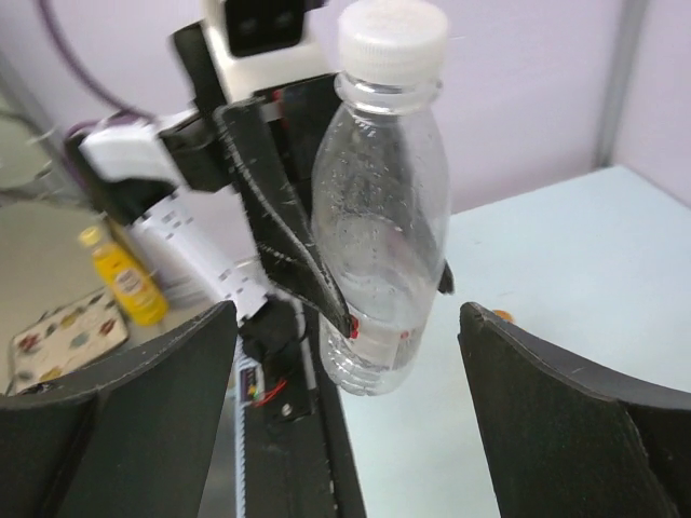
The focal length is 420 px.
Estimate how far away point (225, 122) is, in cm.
20.9
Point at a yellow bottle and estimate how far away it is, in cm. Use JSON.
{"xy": [133, 286], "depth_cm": 76.5}
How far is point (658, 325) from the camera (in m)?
0.608
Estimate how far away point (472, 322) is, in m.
0.131
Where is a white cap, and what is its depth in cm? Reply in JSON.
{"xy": [392, 40], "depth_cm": 11.5}
